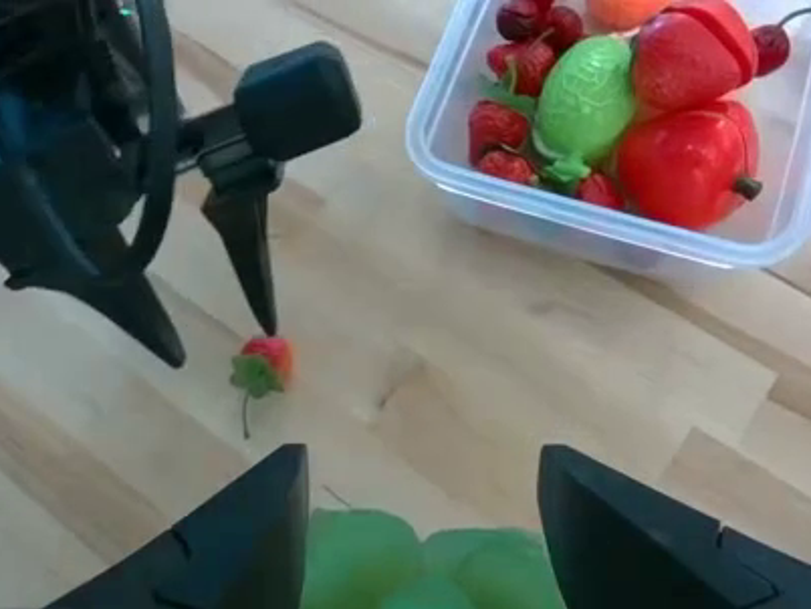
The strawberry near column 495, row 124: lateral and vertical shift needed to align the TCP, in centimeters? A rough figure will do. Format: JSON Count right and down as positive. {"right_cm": 5, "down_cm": -5}
